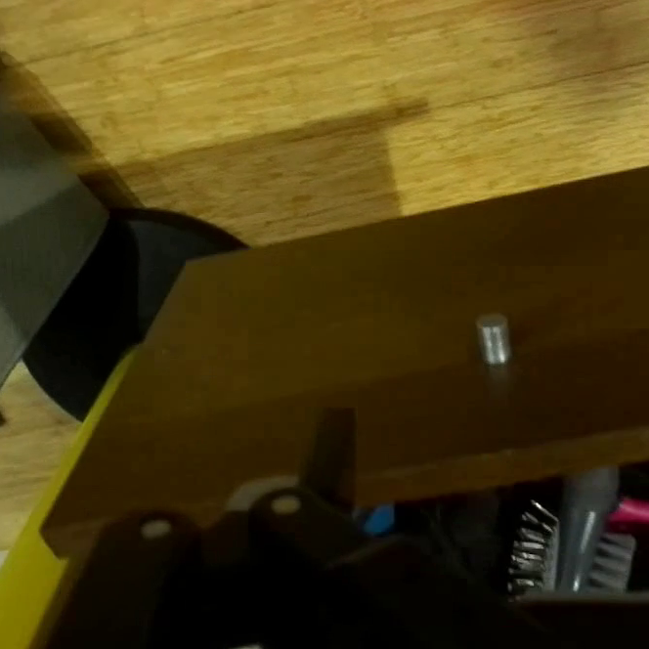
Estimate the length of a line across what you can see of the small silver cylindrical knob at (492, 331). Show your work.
Actual size ≈ 2.1 cm
Opposite edges: (491, 313), (496, 365)
Size in pixels = √((496 − 491)² + (365 − 313)²) = 52 px
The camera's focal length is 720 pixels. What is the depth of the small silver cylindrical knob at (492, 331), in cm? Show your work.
Depth = focal length × actual size ÷ size in pixels = 720 × 2.1 ÷ 52 = 29.1 cm
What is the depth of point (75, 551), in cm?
26.4
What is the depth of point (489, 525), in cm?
38.7
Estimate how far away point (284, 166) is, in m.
0.811
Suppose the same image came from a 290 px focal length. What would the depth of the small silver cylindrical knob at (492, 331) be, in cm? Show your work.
Depth = focal length × actual size ÷ size in pixels = 290 × 2.1 ÷ 52 = 11.7 cm
